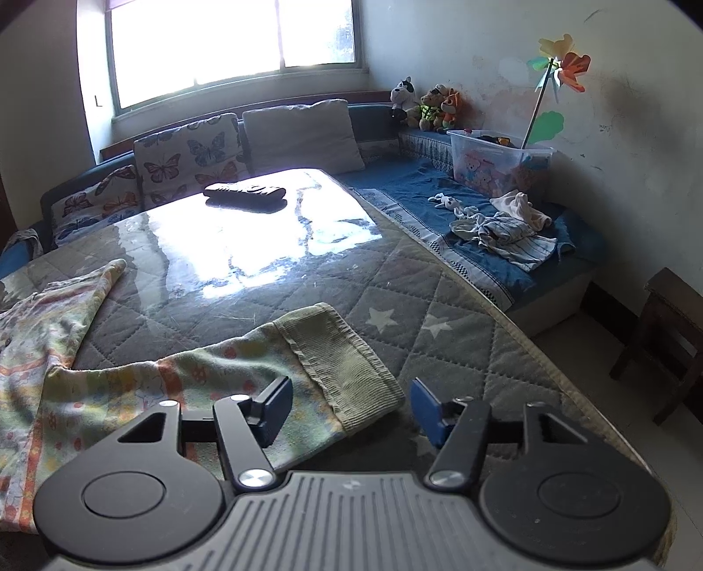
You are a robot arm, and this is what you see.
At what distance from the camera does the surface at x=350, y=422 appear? 14.8 centimetres
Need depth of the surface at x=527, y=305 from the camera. 83.9 centimetres
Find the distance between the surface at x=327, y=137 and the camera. 160.3 centimetres
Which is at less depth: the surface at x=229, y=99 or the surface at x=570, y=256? the surface at x=570, y=256
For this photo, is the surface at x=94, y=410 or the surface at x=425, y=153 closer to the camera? the surface at x=94, y=410
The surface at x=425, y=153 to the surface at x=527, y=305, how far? 112.3 centimetres
